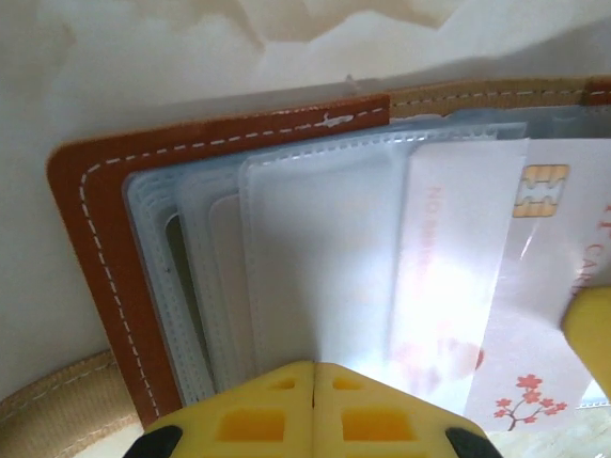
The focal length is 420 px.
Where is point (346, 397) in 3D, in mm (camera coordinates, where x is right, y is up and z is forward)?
(7, -30, 74)

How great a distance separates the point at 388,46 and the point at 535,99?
0.117ft

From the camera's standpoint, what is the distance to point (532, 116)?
85 mm

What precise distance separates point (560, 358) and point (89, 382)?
110 mm

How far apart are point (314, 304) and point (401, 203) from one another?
1.04 inches

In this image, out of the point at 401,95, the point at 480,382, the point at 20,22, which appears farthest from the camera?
the point at 480,382

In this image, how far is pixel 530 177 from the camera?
0.081 m

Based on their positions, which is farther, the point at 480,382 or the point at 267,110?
the point at 480,382

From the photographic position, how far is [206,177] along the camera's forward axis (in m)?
0.066

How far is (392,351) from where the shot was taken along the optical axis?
0.099 m

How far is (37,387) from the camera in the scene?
78 millimetres

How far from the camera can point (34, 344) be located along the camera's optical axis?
0.248 feet

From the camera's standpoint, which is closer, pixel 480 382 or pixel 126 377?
pixel 126 377

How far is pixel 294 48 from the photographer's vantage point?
0.227 feet

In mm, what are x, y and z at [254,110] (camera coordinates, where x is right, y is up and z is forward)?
(-9, 20, 71)

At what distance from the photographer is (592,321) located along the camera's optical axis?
0.299 feet
